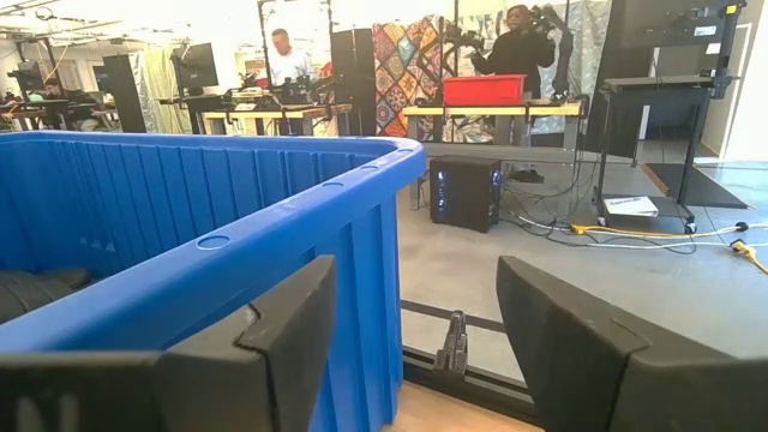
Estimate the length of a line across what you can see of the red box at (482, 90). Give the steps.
Physical size ~ 54.5 cm
Opposite edges: (445, 92), (522, 89)
Size in the image = sqrt((522 - 445)**2 + (92 - 89)**2) = 77 px
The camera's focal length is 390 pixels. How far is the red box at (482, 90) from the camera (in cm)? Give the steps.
Depth = focal length * physical size / size in the image = 390 * 54.5 / 77 = 276.0 cm
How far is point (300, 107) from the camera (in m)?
3.289
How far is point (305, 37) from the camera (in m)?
3.694
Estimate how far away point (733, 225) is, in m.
2.554
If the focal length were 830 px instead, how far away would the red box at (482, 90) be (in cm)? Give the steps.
Depth = focal length * physical size / size in the image = 830 * 54.5 / 77 = 587.5 cm
